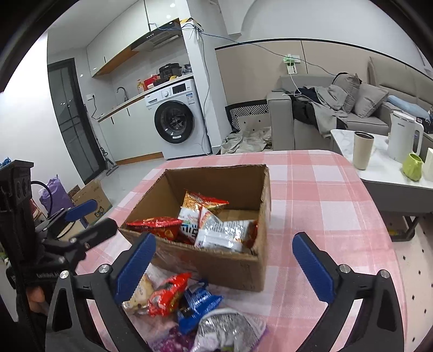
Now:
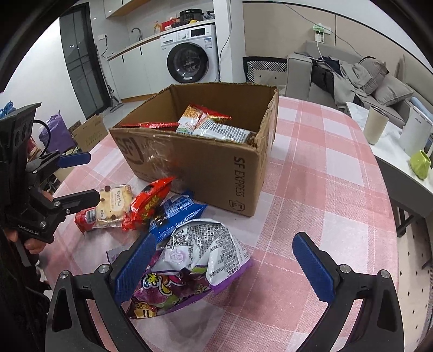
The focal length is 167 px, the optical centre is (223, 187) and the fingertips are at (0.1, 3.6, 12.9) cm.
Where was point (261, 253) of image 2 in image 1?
[274, 319]
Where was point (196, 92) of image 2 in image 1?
[190, 177]
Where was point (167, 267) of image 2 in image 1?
[202, 348]
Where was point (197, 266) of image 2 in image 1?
[225, 345]
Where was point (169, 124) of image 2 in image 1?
[174, 222]
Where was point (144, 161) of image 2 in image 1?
[157, 256]
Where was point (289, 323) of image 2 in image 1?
out of view
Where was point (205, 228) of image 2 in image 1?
[226, 316]
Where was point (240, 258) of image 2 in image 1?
[257, 333]
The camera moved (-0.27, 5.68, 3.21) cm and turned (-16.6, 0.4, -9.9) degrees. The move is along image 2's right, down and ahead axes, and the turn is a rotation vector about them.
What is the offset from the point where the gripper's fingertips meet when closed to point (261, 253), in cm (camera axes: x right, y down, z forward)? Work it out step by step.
In image 1: (274, 319)
Lens distortion: too large to triangulate
Estimated depth ≈ 18.2 cm
Right of the camera ≈ 4.4 cm
Down from the camera ≈ 7.7 cm
Offset = (right, down, depth) − fingertips = (4.4, 7.7, 18.2) − (0.1, 3.6, 12.9) = (4.3, 4.1, 5.3) cm
Between the fingers? no
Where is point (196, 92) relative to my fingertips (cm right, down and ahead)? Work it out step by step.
In image 1: (190, 177)
Lens distortion: too large to triangulate
Estimated depth ≈ 27.8 cm
Right of the camera ≈ -5.2 cm
Down from the camera ≈ -18.3 cm
Offset = (right, down, depth) − fingertips = (-5.2, -18.3, 27.8) − (0.1, 3.6, 12.9) = (-5.3, -21.9, 14.9) cm
Between the fingers? no
